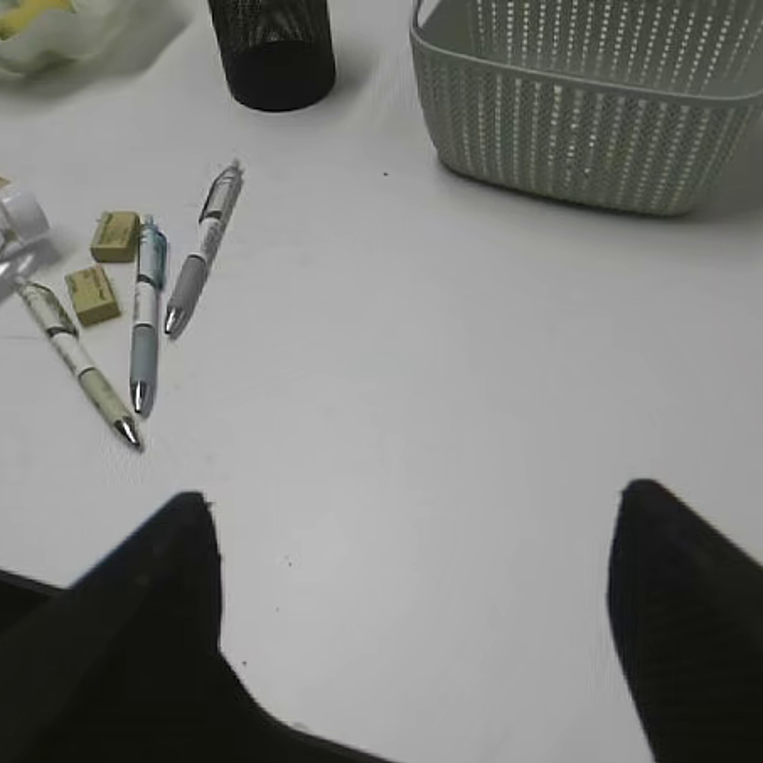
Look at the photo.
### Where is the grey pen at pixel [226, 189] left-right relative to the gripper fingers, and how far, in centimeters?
left 11 centimeters

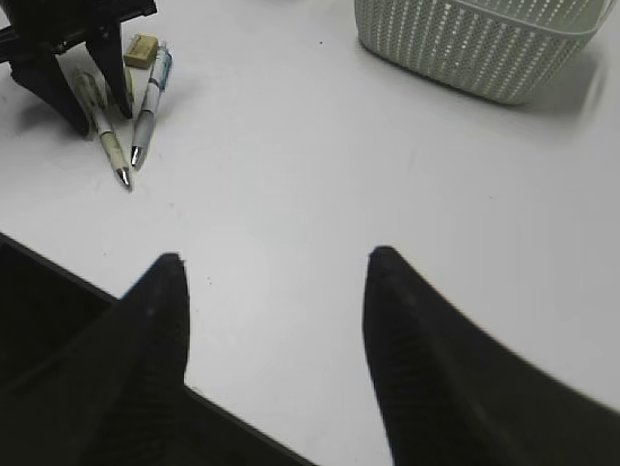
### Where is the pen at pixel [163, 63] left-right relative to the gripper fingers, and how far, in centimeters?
left 9 centimeters

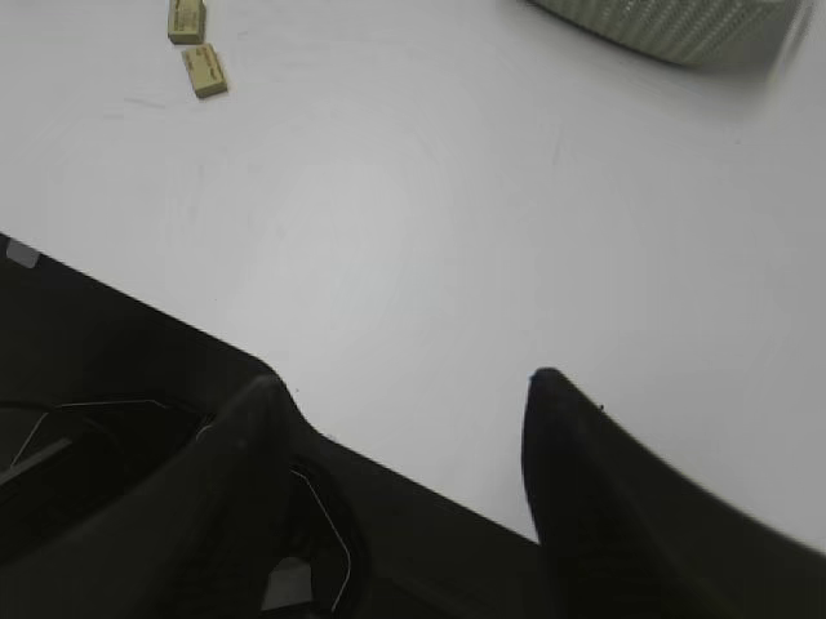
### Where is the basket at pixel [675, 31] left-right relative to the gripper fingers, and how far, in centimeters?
right 17 centimeters

